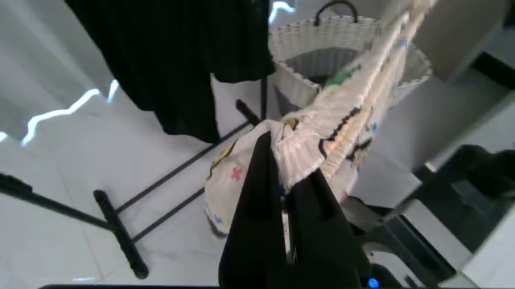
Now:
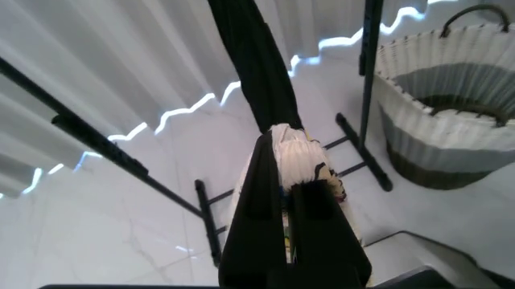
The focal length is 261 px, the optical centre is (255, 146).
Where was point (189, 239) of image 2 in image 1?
[98, 257]
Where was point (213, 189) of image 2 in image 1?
[118, 197]
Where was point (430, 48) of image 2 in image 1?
[308, 35]
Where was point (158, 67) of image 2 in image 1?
[12, 60]
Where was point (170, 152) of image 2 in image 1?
[50, 165]
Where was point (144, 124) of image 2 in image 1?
[3, 135]
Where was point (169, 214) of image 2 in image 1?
[65, 237]
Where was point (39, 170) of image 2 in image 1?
out of view
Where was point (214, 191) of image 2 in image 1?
[120, 199]
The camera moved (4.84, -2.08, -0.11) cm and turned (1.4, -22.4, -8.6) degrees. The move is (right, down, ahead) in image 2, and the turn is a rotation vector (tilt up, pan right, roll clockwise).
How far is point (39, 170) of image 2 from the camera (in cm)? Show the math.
Same point in image 1: out of view, so can't triangulate
Depth by eye ≈ 153.9 cm
